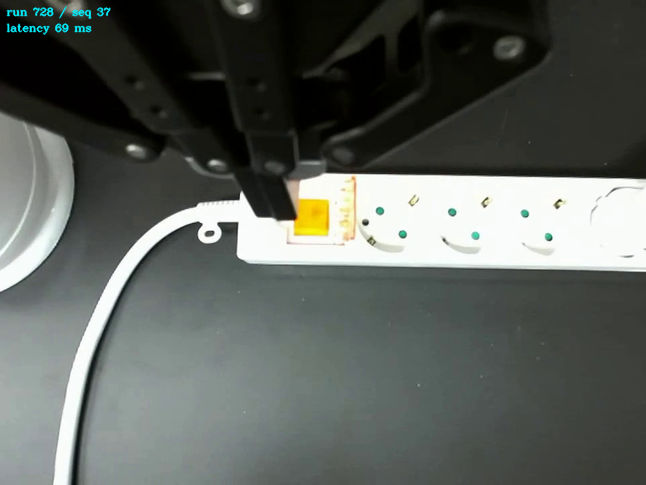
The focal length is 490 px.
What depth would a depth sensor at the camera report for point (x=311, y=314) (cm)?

30.4 centimeters

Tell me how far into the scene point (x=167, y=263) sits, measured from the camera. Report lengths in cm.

31.6 centimeters

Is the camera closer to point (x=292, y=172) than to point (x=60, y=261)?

yes

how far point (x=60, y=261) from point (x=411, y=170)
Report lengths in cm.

22.7 centimeters

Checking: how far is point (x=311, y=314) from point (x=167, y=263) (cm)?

9.6 centimeters

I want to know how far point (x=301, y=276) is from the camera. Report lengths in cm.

30.7 centimeters

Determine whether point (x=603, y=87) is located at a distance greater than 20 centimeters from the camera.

yes

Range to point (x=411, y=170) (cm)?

30.8 centimeters

